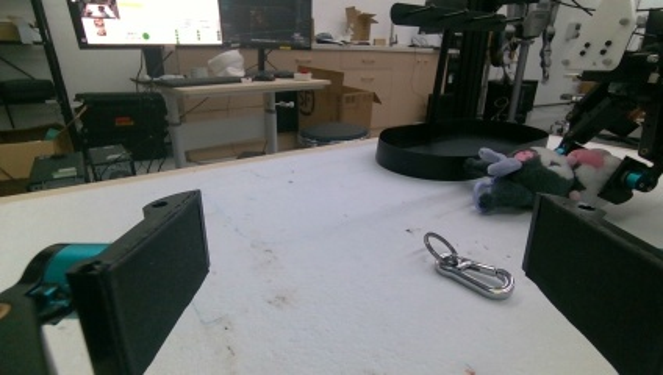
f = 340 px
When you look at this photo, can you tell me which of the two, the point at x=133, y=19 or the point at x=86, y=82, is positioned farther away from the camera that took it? The point at x=86, y=82
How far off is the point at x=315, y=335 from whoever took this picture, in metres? About 0.18 meters
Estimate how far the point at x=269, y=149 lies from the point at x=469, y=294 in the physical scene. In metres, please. About 2.04 meters
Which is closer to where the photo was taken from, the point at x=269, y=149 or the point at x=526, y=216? The point at x=526, y=216
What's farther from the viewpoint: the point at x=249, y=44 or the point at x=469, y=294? The point at x=249, y=44
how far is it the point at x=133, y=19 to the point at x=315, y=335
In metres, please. About 1.68 meters
